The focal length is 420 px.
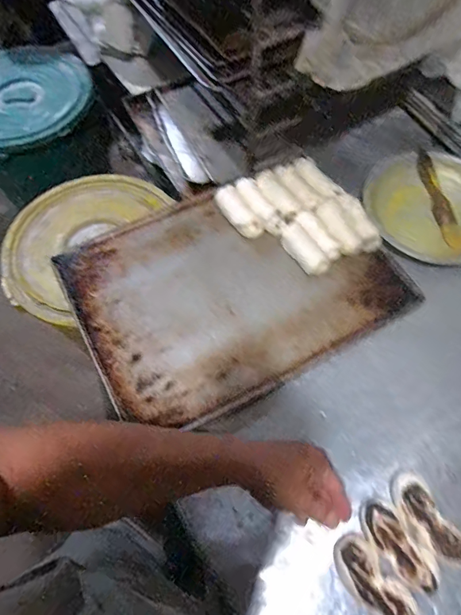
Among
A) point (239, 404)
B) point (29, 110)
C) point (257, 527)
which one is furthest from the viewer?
point (29, 110)

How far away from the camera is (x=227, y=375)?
564 mm

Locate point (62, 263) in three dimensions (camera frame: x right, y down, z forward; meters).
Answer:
(-0.247, -0.065, 0.623)

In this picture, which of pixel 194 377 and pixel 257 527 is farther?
pixel 194 377

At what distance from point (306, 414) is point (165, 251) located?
1.025ft

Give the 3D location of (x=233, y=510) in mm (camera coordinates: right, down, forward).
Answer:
(4, 237, 494)

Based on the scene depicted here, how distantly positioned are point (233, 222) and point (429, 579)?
19.93 inches

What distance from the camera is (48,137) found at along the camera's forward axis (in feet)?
4.41

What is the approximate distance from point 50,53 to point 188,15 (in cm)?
117.5

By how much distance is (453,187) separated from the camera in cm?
66.6

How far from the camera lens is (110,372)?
1.811 feet

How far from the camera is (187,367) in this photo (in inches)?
22.34

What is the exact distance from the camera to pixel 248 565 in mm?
478

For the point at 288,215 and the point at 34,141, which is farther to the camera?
the point at 34,141

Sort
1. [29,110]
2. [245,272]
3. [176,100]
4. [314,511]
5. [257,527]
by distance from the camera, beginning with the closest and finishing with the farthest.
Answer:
[314,511] < [257,527] < [245,272] < [176,100] < [29,110]

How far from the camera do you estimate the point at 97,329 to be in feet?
1.90

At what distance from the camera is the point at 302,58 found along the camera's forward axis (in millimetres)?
537

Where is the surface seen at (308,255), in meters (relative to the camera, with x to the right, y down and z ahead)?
(0.115, -0.077, 0.625)

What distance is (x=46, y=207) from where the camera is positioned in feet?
3.63

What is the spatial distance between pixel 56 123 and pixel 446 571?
145.0cm

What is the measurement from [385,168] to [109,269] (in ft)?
1.57

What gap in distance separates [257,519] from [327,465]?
0.395 feet
